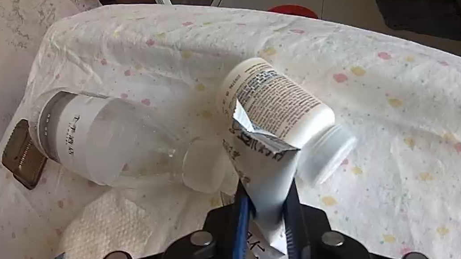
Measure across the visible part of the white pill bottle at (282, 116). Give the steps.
Real size ≈ 8.4 cm
Endpoints: (229, 72), (340, 163)
Size in the image = √((340 - 229)² + (163 - 72)²) = 144 px
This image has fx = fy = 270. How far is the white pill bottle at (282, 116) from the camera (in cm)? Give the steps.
Depth = focal length × real size / size in the image = 270 × 8.4 / 144 = 15.8 cm
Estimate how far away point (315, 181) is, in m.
0.141
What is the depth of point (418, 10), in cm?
113.8
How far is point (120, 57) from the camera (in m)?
0.243
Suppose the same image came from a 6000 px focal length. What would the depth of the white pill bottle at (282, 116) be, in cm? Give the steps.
Depth = focal length × real size / size in the image = 6000 × 8.4 / 144 = 350.0 cm
